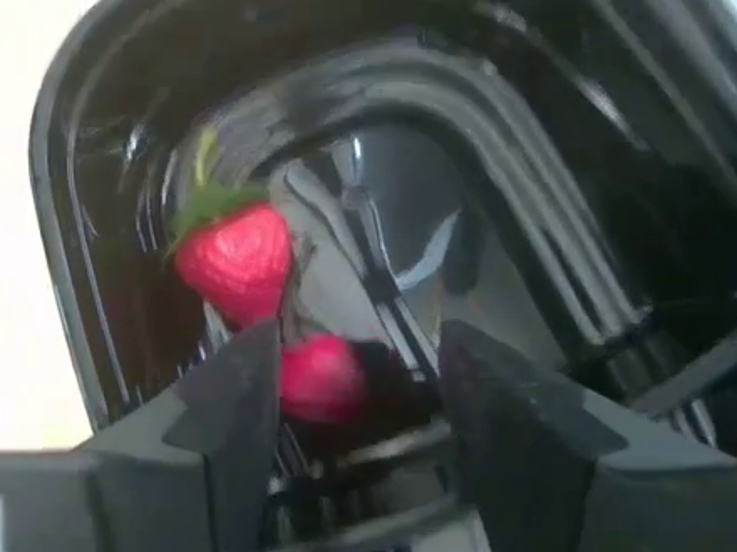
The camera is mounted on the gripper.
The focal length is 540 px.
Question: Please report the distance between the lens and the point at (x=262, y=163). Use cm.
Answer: 14.9 centimeters or so.

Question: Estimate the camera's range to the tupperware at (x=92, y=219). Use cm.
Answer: Roughly 11.2 centimeters.

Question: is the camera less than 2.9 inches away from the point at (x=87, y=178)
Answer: No.

